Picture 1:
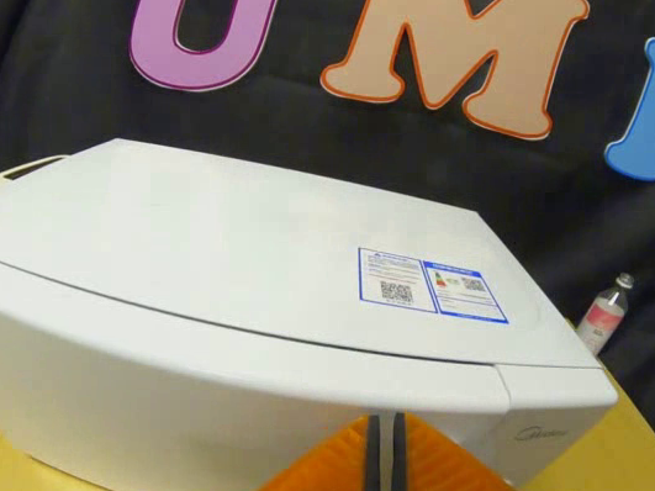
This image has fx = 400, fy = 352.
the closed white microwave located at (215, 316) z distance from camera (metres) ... 0.159
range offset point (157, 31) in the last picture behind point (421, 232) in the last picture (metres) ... 0.254
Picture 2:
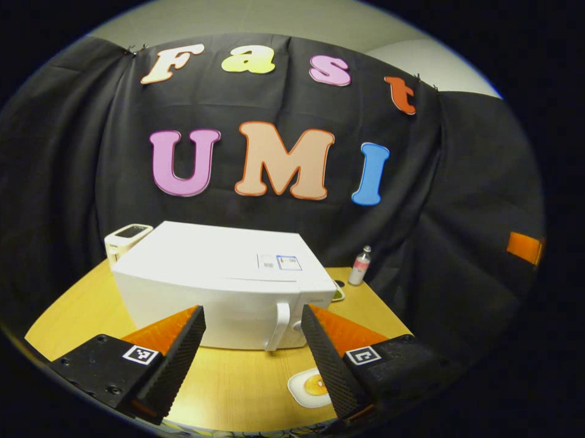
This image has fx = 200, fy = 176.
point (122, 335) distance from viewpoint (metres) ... 0.263
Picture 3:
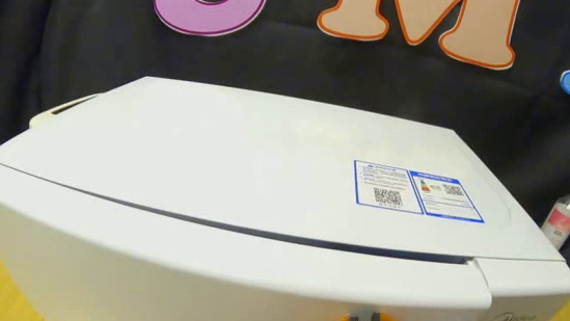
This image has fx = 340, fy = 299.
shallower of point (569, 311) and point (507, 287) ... point (507, 287)
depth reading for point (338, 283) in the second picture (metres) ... 0.775
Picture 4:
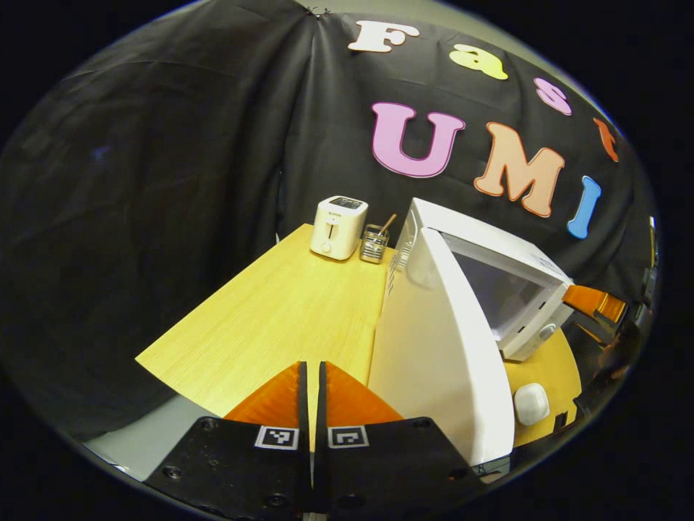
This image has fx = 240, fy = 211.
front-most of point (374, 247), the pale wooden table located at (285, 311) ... pale wooden table located at (285, 311)
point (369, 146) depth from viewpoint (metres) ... 0.784
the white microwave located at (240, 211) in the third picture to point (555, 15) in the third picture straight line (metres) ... 0.687
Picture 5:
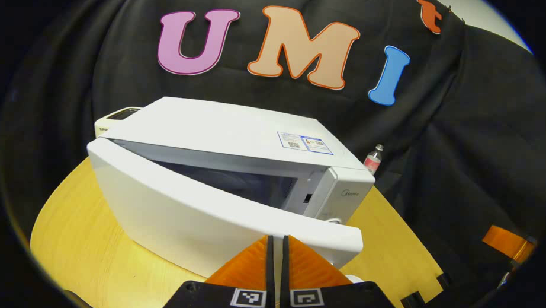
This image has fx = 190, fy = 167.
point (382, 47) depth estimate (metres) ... 0.575
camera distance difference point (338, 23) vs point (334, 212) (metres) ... 0.234
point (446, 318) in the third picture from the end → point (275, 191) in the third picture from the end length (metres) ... 0.123
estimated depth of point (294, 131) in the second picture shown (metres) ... 0.692
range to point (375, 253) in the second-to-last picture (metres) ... 0.771
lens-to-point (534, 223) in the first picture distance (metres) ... 0.622
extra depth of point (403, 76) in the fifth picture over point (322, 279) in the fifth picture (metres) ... 0.563
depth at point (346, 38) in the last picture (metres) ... 0.557
